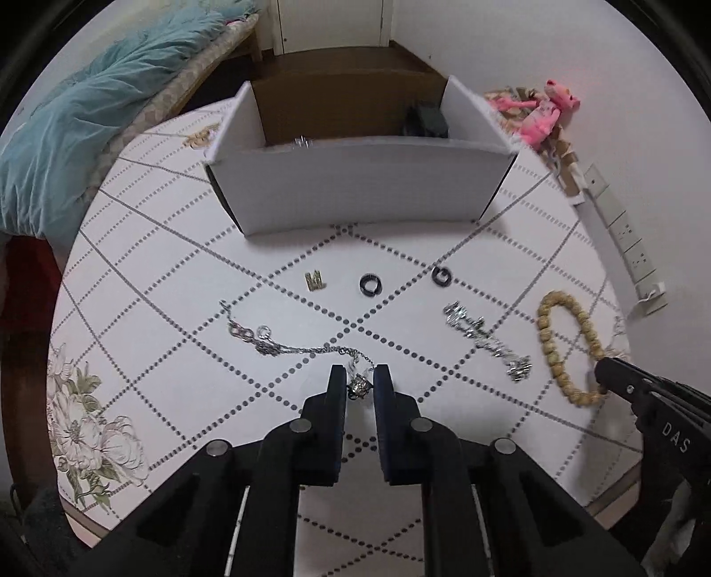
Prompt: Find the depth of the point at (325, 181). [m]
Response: 0.143 m.

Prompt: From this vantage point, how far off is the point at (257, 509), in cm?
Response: 4.2 cm.

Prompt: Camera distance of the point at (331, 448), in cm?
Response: 6.9 cm.

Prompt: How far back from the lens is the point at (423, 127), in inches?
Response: 6.6 in.

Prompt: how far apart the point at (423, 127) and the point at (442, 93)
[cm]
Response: 6.7 cm.

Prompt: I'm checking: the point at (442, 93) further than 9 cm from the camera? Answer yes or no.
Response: Yes.

